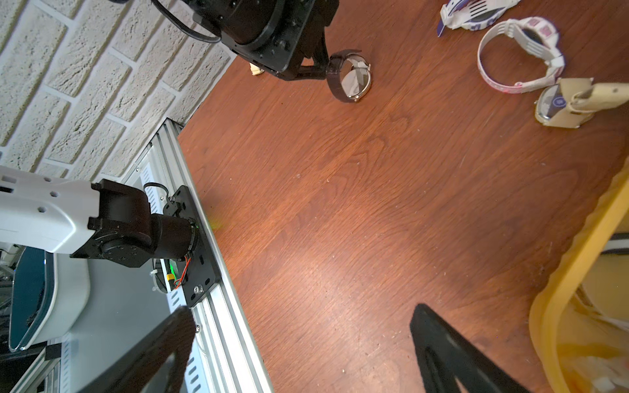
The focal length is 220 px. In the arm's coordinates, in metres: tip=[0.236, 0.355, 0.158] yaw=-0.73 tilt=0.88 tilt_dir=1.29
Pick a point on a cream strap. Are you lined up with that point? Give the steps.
Cream strap: at (509, 28)
Where the gripper would land, going straight down: (376, 291)
Gap right in the picture ≈ 0.143 m
Gap up in the picture ≈ 0.219 m
Picture right, in the arm's axes = (cos(yaw), sin(yaw)) = (cos(-0.73), sin(-0.73)) = (0.745, -0.667)
Picture up, in the arm's axes = (-sin(yaw), cos(yaw)) = (0.667, 0.745)
Move = gap right × picture right + gap up × picture up = 0.143 × (0.745, -0.667) + 0.219 × (0.667, 0.745) = (0.253, 0.068) m
Target = tip + move = (0.236, 0.355) + (0.253, 0.068) = (0.489, 0.423) m
Length of the move = √(0.253² + 0.068²) = 0.262 m
Lined up (within 0.02 m)? 0.262 ≥ 0.02, so no
